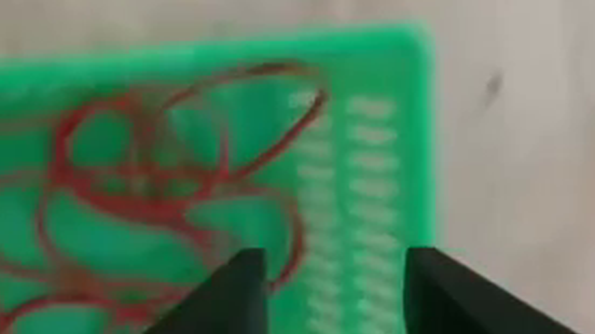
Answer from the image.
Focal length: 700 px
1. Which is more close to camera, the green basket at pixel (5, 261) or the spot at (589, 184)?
Looks like the green basket at pixel (5, 261).
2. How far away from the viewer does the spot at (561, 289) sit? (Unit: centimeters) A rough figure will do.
Looks like 29 cm.
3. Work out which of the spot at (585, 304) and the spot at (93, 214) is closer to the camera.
I'd say the spot at (93, 214).
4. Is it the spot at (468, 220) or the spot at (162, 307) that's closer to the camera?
The spot at (162, 307).
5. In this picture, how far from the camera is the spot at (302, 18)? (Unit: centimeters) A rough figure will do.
About 22 cm.
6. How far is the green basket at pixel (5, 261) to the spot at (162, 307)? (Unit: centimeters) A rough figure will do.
Somewhere around 5 cm.
